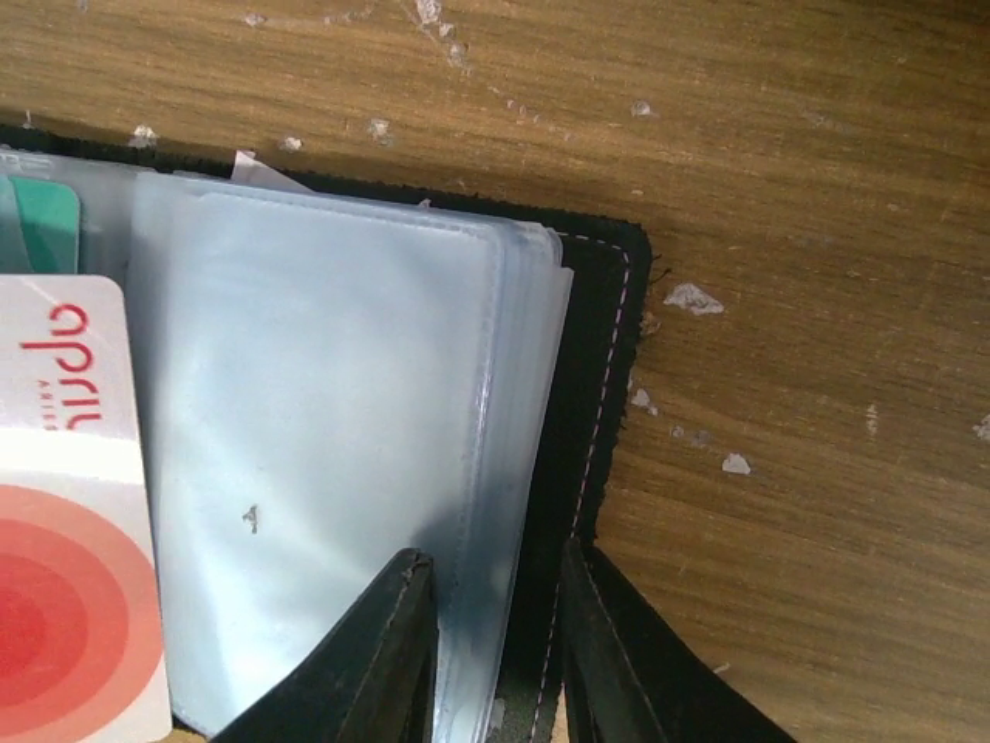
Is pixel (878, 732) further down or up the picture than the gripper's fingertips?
down
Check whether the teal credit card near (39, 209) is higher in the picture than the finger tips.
yes
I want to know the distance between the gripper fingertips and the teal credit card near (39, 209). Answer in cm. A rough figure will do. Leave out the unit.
9
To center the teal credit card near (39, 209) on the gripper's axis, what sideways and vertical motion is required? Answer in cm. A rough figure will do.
left 7, up 5
